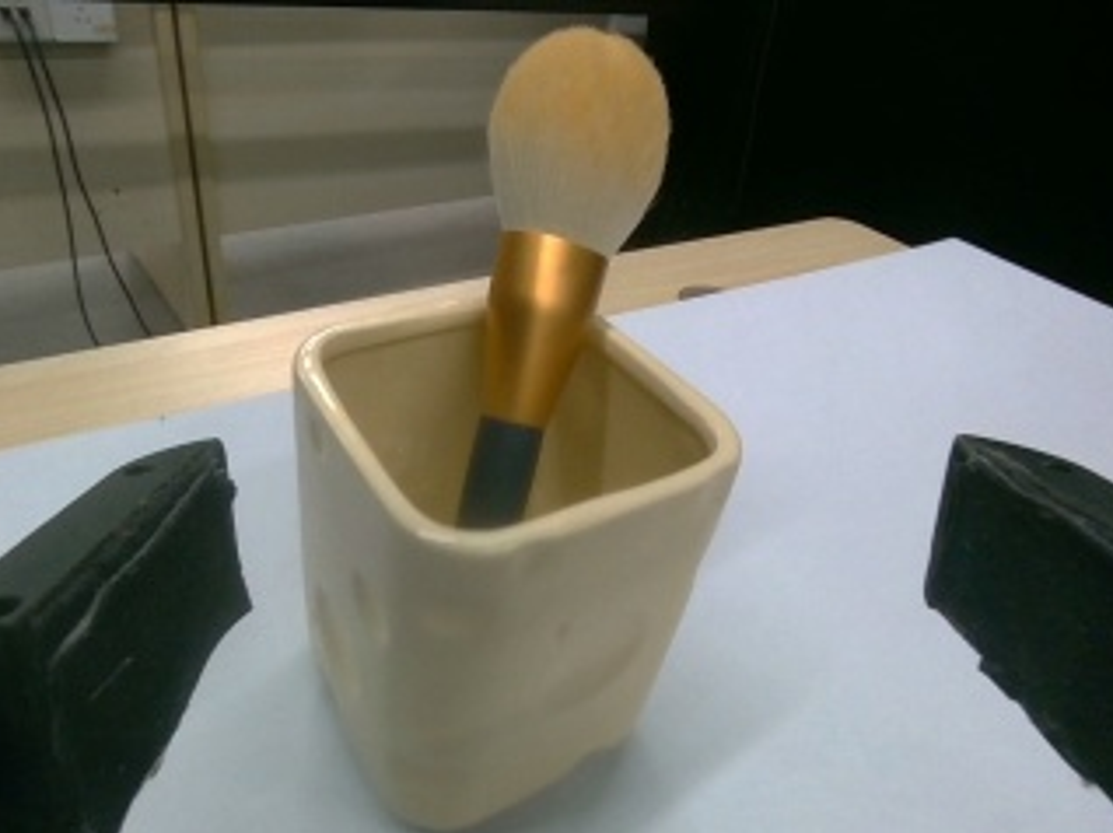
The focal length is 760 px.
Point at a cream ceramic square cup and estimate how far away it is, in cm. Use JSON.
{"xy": [491, 631], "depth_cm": 14.4}
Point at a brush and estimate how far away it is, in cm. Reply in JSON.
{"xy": [579, 120], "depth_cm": 16.9}
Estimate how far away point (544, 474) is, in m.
0.237
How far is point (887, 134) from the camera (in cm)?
117.7
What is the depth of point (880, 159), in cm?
120.1
